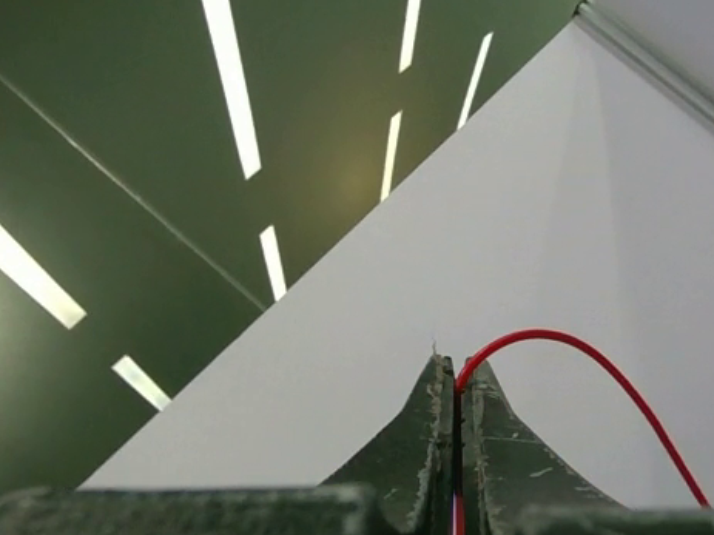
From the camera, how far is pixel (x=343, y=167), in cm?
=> 307 cm.
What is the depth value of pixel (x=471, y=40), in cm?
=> 322 cm.
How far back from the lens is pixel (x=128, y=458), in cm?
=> 76 cm.
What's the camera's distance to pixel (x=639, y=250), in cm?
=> 87 cm.
